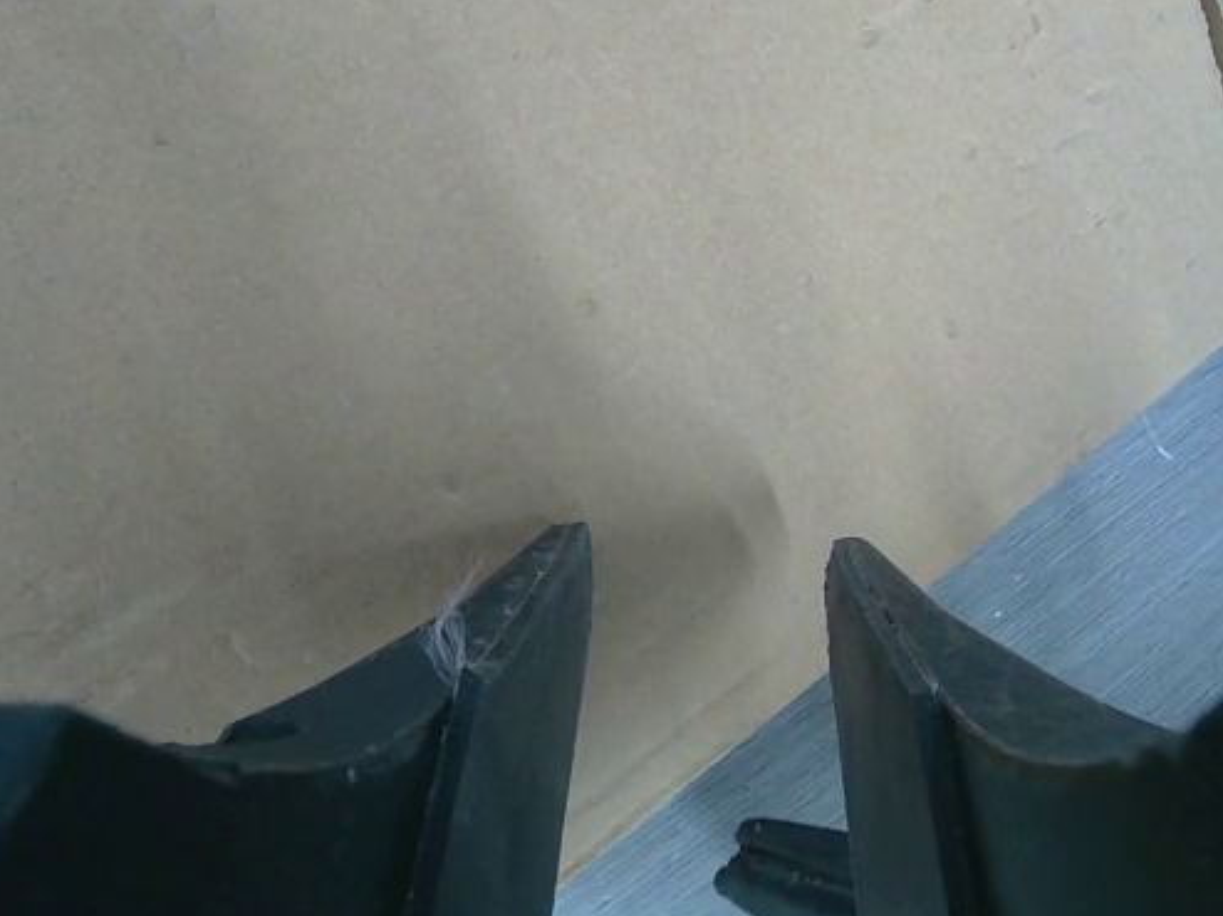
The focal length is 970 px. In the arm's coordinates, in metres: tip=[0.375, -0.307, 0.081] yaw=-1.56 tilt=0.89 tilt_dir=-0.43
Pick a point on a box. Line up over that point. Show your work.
Box: at (736, 201)
Going straight down, the gripper lands at: (685, 535)
Offset right in the image: about 0.008 m
Offset up in the image: about 0.053 m
Image right, in the arm's axes = (cos(yaw), sin(yaw)) = (cos(-1.56), sin(-1.56)) = (0.011, -1.000)
Image up, in the arm's axes = (-sin(yaw), cos(yaw)) = (1.000, 0.011)
Move = offset right * image right + offset up * image up = 0.008 * (0.011, -1.000) + 0.053 * (1.000, 0.011) = (0.053, -0.007) m
New position = tip + move = (0.375, -0.307) + (0.053, -0.007) = (0.428, -0.314) m
Distance to move = sqrt(0.053^2 + (-0.007)^2) = 0.053 m
Lined up before moving (within 0.02 m)? 0.053 >= 0.02, so no
